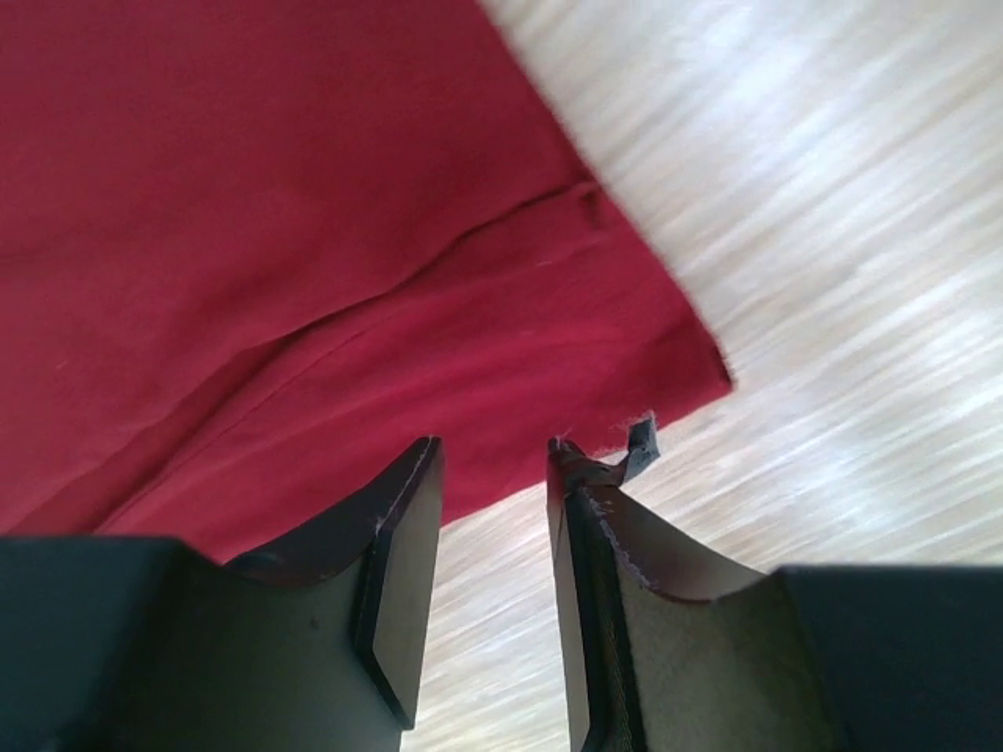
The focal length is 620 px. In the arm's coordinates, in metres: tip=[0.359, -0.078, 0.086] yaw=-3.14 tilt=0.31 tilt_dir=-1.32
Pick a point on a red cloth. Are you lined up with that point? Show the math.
Red cloth: pixel (307, 238)
Spot straight below the gripper: (512, 313)
Offset right in the image: about -0.067 m
Offset up in the image: about 0.024 m
Image right, in the arm's axes = (cos(yaw), sin(yaw)) = (cos(-3.14), sin(-3.14)) = (-1.000, -0.002)
Image up, in the arm's axes = (-sin(yaw), cos(yaw)) = (0.002, -1.000)
Move = offset right * image right + offset up * image up = -0.067 * (-1.000, -0.002) + 0.024 * (0.002, -1.000) = (0.067, -0.024) m
Target = tip + move = (0.359, -0.078) + (0.067, -0.024) = (0.426, -0.102) m
Length of the move = sqrt(0.067^2 + (-0.024)^2) = 0.071 m
Lined up (within 0.02 m)? 0.071 >= 0.02, so no
